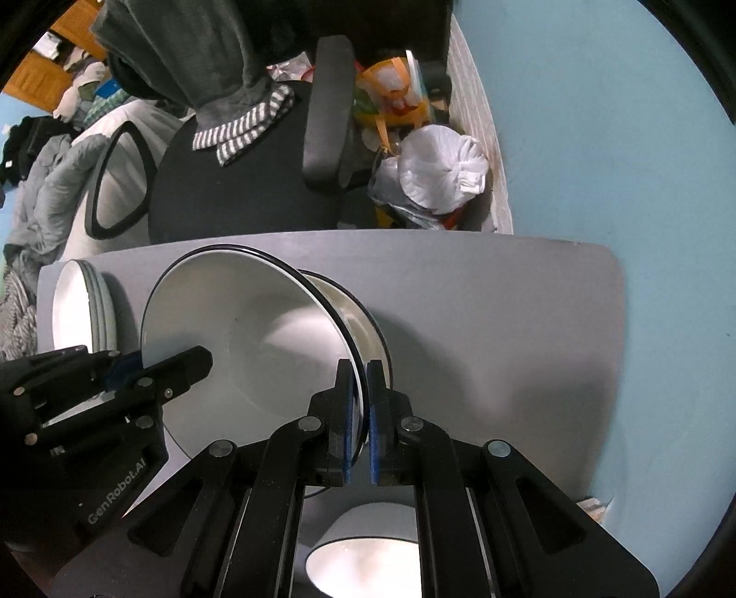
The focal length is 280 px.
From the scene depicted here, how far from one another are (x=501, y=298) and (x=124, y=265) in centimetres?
37.5

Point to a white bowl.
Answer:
[363, 552]

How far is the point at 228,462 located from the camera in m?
0.061

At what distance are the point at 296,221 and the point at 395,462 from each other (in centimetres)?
43.0

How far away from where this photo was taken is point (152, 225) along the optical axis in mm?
494

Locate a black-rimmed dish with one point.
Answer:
(368,317)

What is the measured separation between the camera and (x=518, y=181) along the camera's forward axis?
15.04 inches

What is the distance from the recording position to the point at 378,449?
0.072 metres

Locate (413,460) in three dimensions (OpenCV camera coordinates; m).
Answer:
(0.016, 0.045, 0.068)

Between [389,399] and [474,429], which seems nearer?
[389,399]

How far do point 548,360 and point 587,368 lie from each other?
4.3 cm

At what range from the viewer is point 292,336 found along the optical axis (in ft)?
0.486

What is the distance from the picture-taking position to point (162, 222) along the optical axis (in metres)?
0.490

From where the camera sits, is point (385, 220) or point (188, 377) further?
point (385, 220)

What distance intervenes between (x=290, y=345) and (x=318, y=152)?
0.711 ft

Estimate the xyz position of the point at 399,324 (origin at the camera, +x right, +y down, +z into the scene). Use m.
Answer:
(0.028, 0.017, 0.189)

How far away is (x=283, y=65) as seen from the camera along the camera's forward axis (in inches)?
28.49

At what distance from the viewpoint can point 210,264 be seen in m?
0.109

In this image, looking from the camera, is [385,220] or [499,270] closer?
[499,270]
